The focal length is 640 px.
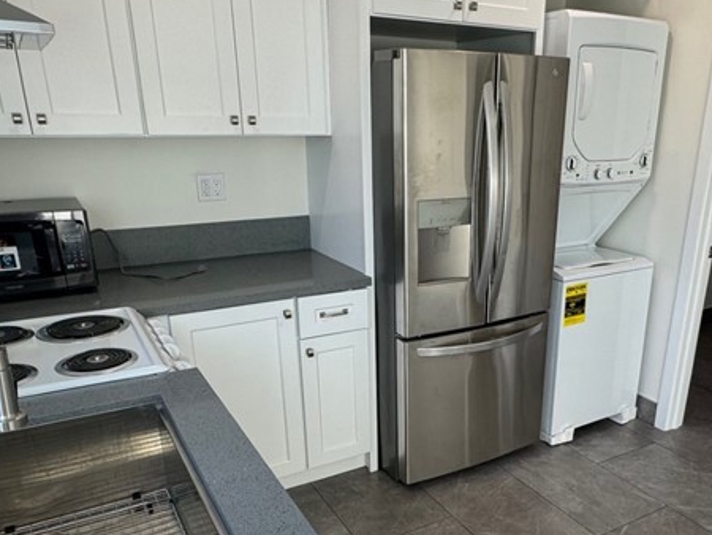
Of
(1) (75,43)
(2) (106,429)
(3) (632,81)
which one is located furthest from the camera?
(3) (632,81)

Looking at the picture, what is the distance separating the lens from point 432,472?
2.61 m

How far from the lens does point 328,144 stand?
279cm

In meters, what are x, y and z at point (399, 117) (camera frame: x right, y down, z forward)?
(0.17, -0.49, 2.29)

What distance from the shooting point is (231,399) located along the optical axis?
8.01ft

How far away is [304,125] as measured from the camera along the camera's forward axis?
2683 millimetres

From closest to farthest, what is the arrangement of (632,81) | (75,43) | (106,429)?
(106,429) → (75,43) → (632,81)

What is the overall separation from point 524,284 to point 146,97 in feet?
5.10

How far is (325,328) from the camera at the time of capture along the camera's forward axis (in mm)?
2522

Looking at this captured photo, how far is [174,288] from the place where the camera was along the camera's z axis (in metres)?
2.49

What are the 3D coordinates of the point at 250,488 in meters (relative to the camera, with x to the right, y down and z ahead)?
(-0.18, 0.39, 1.12)

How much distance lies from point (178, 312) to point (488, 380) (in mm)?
1240

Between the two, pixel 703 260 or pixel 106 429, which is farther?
pixel 703 260

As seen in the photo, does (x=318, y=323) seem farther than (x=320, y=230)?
No

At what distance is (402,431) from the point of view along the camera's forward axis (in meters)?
2.56

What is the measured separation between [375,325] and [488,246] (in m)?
0.57

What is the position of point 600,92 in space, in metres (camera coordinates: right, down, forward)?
(1.04, -0.71, 2.71)

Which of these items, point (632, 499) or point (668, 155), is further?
point (668, 155)

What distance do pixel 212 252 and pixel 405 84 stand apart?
1164 millimetres

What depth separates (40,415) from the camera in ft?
4.76

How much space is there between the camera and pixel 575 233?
3119 millimetres

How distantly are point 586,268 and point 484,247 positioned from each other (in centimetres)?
68

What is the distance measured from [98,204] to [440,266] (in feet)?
4.46
